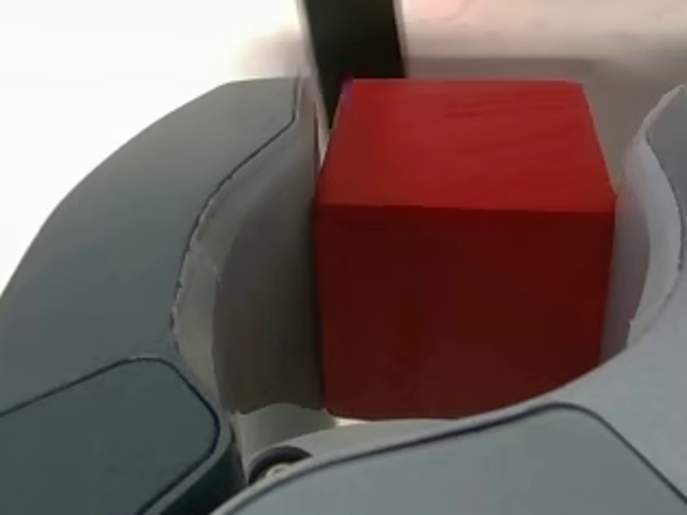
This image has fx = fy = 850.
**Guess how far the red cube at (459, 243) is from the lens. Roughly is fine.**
111 millimetres

